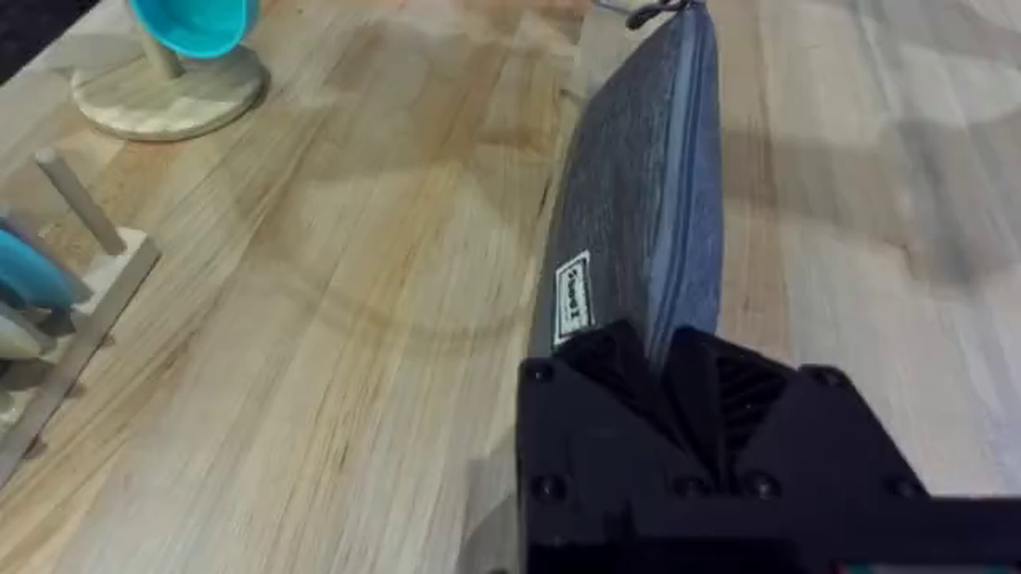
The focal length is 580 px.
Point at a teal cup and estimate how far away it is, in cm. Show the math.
Position in the image: (200, 26)
Edges: (147, 29), (249, 29)
Apparent size = 249 − 147 = 102 px
Real size ≈ 5.0 cm
Depth = focal length × real size / apparent size = 580 × 5.0 / 102 = 28.4 cm
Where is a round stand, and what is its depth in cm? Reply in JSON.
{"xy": [153, 104], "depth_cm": 32.4}
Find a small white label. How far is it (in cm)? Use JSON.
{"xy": [571, 319], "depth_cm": 22.8}
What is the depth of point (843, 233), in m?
0.336
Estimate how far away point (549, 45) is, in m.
0.411
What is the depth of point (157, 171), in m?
0.308
